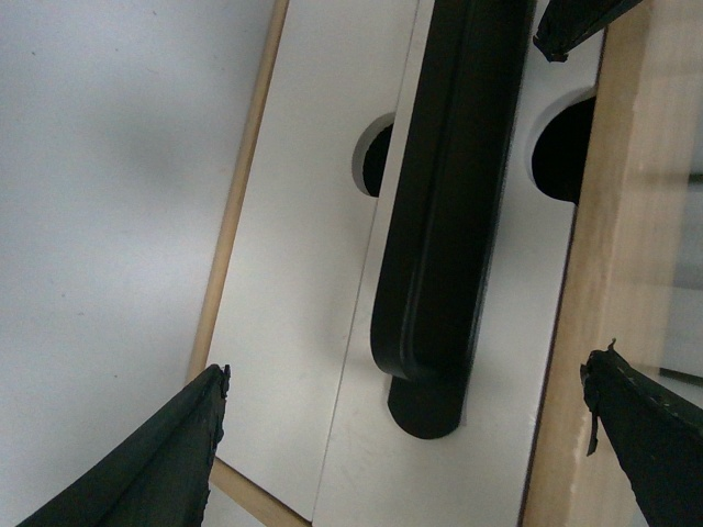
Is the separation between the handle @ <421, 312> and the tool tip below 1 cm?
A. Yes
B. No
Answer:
B
